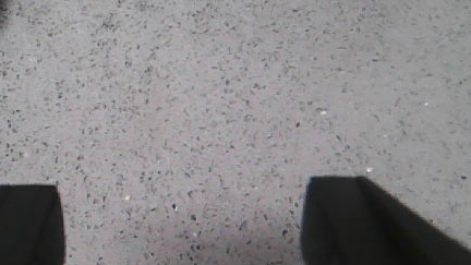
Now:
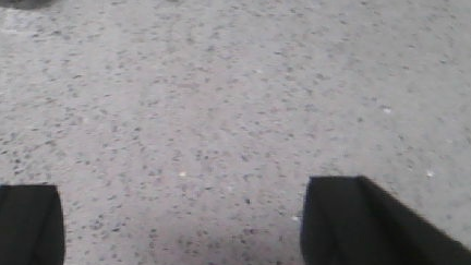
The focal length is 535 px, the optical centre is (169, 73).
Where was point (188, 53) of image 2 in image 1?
[126, 77]
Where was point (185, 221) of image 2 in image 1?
[132, 245]
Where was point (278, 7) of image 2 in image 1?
[212, 22]
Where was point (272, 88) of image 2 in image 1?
[210, 103]
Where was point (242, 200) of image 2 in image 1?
[188, 217]
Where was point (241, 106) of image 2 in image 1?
[181, 123]
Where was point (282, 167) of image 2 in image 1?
[226, 180]
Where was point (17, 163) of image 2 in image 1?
out of view
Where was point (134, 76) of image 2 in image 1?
[74, 105]
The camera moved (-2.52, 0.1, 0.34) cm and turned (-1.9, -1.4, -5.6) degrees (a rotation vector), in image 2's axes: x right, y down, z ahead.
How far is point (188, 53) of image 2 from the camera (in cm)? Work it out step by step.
Match in image 1: (126, 77)
Lens distortion: small
With the camera's turn undone = (126, 77) rotated by (1.9, 1.4, 5.6) degrees = (140, 56)
Shift in x = 140 - 188 = -48 px
Pixels from centre = 140 - 169 = -29 px
Depth = (focal length × move right - pixels from centre × move ahead) / shift = (535 × (-2.52) - (-29) × 0.34) / (-48) = (-1348.2 - (-9.86)) / (-48) = -1338.34 / (-48) = 27.9 cm
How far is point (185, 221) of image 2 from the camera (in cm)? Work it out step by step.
Match in image 1: (132, 245)
Lens distortion: small
With the camera's turn undone = (132, 245) rotated by (1.9, 1.4, 5.6) degrees = (130, 222)
Shift in x = 130 - 185 = -55 px
Pixels from centre = 130 - 169 = -39 px
Depth = (focal length × move right - pixels from centre × move ahead) / shift = (535 × (-2.52) - (-39) × 0.34) / (-55) = (-1348.2 - (-13.26)) / (-55) = -1334.94 / (-55) = 24.3 cm
